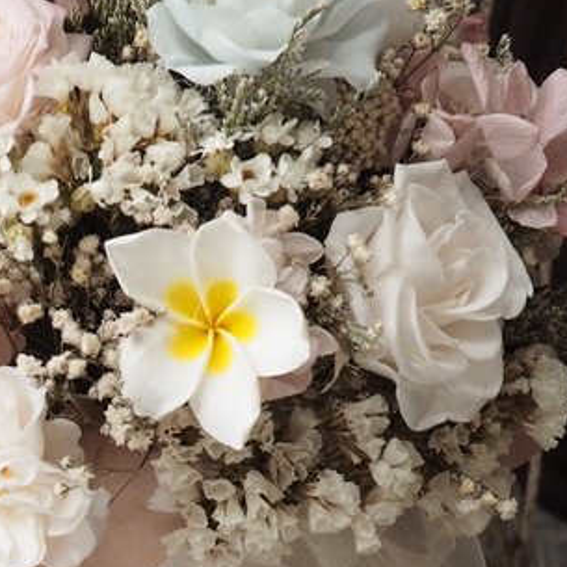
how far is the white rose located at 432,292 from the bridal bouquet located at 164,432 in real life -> 72 millimetres
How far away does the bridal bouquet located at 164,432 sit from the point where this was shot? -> 692 millimetres
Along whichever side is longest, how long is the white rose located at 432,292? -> 62 millimetres
